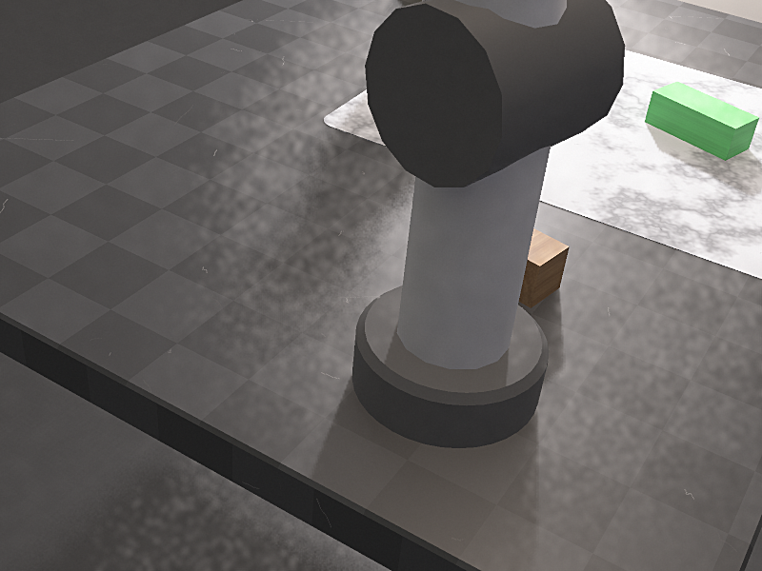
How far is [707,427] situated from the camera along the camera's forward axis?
19.40 inches

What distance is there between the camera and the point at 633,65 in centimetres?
85.2

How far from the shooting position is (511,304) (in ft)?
1.48

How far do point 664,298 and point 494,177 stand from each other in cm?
22.1

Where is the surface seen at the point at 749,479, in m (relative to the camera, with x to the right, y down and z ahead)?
(0.172, 0.091, 0.467)

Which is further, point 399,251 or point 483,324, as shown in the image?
point 399,251

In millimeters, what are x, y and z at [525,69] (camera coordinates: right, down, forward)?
(52, -78, 361)

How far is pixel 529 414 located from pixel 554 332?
0.08m

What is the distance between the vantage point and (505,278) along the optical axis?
1.424 feet

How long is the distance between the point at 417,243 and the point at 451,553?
0.13 metres

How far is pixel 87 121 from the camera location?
69.2 centimetres

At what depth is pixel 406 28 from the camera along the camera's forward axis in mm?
374

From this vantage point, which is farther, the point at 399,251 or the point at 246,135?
the point at 246,135

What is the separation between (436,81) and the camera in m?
0.37

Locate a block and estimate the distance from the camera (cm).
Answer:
(701,120), 72.6 cm

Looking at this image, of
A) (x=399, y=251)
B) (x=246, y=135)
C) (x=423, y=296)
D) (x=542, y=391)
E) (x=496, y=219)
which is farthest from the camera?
(x=246, y=135)

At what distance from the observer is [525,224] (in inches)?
16.58

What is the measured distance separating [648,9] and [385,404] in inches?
25.63
